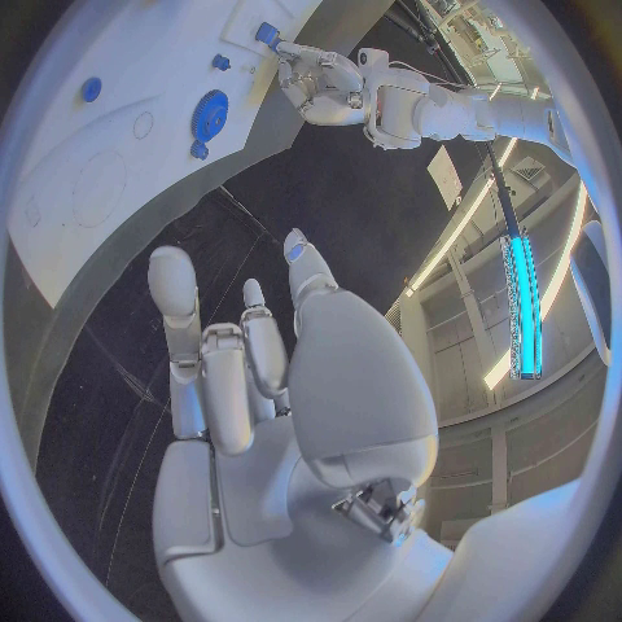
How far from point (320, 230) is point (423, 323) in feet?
8.157

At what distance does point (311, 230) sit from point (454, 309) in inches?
112.29

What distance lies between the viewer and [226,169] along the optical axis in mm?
312

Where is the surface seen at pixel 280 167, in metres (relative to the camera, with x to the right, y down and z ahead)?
(-0.134, -0.632, 0.839)

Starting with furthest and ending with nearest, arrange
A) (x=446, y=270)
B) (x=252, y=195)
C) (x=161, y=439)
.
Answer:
1. (x=446, y=270)
2. (x=252, y=195)
3. (x=161, y=439)

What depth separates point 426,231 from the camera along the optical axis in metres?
0.968

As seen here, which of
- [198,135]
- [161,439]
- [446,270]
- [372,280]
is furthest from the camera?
[446,270]

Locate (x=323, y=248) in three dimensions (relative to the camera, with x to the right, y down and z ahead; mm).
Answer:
(112, -301, 1025)

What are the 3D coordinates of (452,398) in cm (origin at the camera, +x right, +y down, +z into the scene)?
(215.8, 102.9, 187.3)

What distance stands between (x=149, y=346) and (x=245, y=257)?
0.560 m

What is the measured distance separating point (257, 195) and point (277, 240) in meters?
0.251

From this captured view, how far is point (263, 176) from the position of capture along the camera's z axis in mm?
859

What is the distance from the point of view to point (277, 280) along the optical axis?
94.0 cm

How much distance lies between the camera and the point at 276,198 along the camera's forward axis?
914mm

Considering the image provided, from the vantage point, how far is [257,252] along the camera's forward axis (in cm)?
90.0

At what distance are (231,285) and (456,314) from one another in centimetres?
323.0

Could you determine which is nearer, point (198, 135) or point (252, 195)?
point (198, 135)

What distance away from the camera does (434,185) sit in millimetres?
841

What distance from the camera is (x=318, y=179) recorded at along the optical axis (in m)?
0.870

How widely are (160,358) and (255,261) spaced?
23.10 inches

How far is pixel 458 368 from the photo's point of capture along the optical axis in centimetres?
200.8

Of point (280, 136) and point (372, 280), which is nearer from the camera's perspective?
point (280, 136)

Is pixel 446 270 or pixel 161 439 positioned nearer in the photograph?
pixel 161 439
